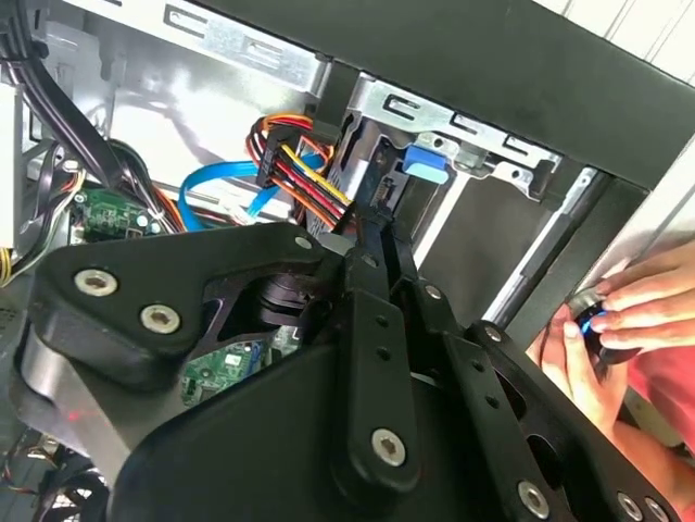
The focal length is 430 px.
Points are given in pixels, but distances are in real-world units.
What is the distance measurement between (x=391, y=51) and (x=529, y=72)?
0.046m

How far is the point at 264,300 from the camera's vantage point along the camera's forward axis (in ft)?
0.357

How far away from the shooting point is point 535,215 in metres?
0.192

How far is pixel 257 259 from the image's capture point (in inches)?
3.78

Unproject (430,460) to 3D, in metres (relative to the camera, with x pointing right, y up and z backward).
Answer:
(0.014, -0.034, -0.072)

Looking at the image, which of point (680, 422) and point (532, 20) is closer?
point (532, 20)

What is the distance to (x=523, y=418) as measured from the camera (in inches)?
3.98

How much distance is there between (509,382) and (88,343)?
9.2cm

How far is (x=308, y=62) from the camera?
13.1 cm

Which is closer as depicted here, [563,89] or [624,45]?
[563,89]

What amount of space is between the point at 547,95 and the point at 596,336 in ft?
1.123

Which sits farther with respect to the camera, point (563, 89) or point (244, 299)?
point (563, 89)

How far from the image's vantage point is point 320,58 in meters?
0.131

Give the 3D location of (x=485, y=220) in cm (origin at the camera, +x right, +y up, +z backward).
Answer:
(8.2, 2.3, -25.1)

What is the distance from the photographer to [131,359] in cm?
6.4

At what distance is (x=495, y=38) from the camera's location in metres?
0.131

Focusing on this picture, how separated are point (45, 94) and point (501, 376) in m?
0.187

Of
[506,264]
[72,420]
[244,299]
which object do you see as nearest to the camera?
[72,420]

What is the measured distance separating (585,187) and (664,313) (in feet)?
0.884

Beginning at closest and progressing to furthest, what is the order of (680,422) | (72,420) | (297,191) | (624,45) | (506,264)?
(72,420) → (297,191) → (506,264) → (624,45) → (680,422)

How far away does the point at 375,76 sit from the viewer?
135 mm

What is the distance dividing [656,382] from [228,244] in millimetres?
713

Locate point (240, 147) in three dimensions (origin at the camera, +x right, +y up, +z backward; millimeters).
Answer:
(-76, 81, -312)
